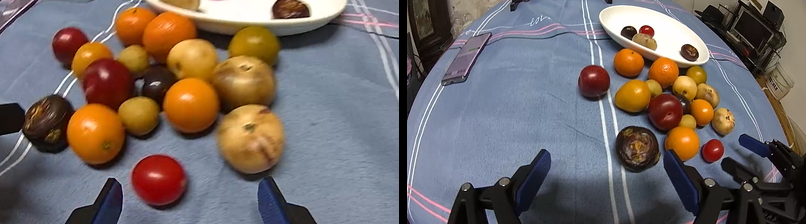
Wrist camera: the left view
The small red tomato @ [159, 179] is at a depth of 0.130 m.
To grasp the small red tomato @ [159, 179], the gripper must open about 0.029 m.
